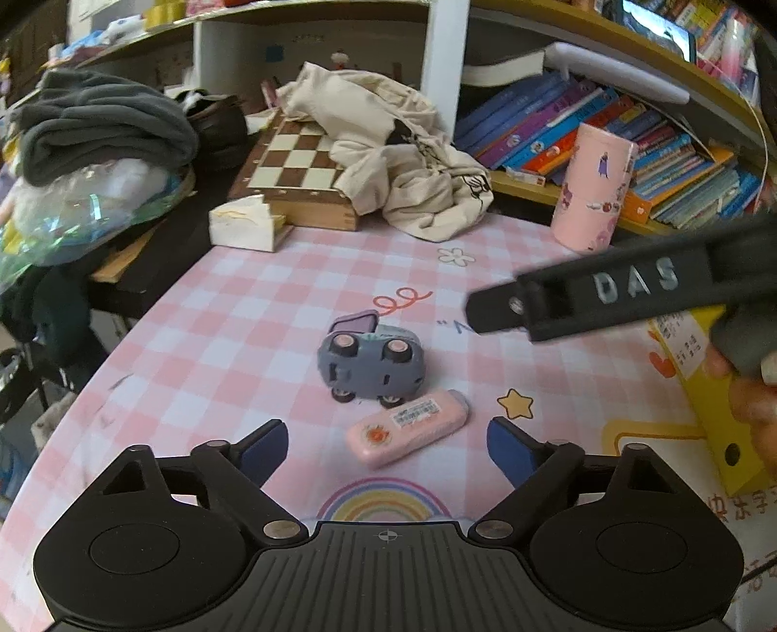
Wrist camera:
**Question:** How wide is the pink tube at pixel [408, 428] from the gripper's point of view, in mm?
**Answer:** 26 mm

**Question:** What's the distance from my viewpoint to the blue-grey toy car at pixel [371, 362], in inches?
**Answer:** 7.9 in

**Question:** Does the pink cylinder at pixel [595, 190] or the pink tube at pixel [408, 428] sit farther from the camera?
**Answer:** the pink cylinder

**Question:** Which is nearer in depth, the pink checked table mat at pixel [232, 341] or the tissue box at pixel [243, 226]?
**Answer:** the pink checked table mat

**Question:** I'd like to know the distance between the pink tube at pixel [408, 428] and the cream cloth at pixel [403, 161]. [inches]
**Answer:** 11.7 in

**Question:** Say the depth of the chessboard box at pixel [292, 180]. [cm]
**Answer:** 36.4 cm

